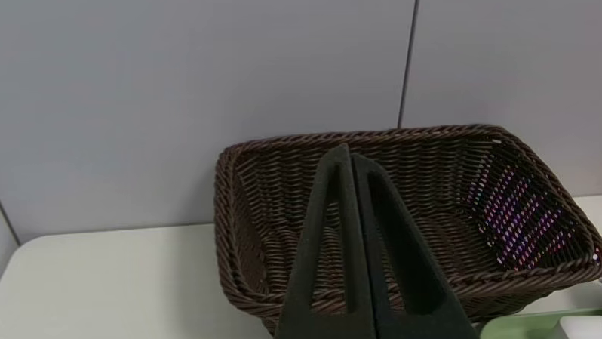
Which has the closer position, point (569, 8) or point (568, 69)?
point (569, 8)

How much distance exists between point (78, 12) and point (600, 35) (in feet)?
1.509

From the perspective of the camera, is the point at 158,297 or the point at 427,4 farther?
the point at 158,297

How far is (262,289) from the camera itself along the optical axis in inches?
17.12

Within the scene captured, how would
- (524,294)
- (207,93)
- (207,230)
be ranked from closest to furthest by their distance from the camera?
1. (524,294)
2. (207,93)
3. (207,230)

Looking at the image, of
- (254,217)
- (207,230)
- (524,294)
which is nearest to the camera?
(524,294)

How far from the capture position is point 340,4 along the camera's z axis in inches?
16.13

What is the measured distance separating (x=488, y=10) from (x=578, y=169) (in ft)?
0.782

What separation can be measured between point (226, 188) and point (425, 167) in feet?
0.685

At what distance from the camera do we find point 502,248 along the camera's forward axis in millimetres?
472

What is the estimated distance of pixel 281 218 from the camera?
50.7 cm

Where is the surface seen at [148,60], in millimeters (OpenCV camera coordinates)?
(-130, -94, 422)

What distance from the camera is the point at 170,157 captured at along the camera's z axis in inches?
19.02

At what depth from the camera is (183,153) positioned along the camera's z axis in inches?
18.98

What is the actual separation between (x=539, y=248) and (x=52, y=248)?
480 millimetres

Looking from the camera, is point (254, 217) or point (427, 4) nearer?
point (427, 4)

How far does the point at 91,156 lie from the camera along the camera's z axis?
47.3cm

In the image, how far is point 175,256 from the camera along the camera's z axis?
0.500 m

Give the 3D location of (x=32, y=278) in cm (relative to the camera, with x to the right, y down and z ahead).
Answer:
(-26.4, 10.7, 47.7)

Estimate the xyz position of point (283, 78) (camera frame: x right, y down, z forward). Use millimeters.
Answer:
(-16, -83, 445)

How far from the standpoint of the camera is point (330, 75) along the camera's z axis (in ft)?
1.472

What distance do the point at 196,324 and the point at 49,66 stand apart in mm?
256

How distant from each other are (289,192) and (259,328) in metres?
0.138
